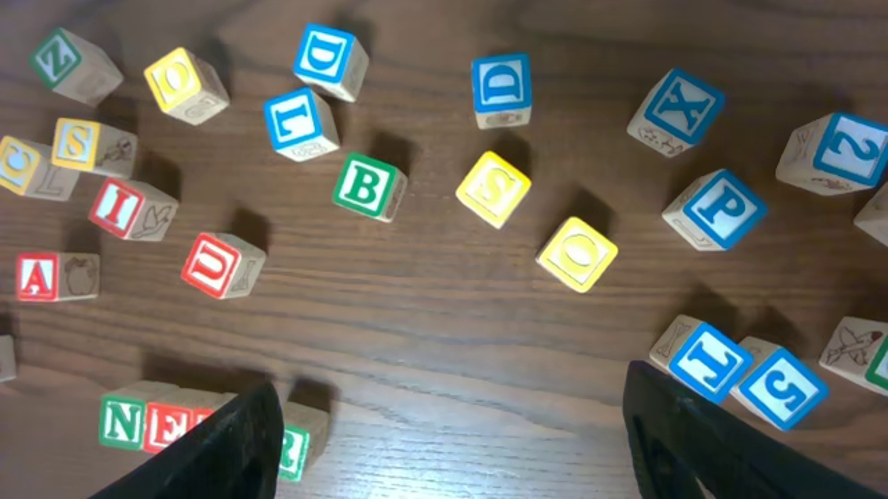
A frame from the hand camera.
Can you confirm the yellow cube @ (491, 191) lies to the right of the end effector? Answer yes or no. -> Yes
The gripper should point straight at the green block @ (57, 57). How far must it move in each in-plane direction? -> Left 0.239 m, up 0.064 m
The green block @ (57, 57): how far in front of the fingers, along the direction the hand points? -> 0.228 m
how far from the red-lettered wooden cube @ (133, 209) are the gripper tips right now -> 0.257 m
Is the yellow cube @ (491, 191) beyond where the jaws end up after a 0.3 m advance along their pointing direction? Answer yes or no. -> No
